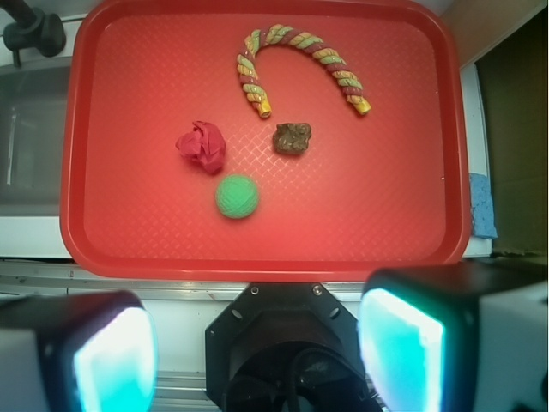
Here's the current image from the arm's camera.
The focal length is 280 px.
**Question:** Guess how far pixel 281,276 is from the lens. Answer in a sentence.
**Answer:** That's 26.3cm.

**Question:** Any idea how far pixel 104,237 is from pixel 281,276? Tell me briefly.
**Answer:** Straight line: 17.9cm.

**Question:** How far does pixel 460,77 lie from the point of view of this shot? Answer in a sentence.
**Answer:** I'd say 28.4cm.

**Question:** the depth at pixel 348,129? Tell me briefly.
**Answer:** About 28.8cm.

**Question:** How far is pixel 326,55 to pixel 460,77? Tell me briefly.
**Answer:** Just about 14.7cm.

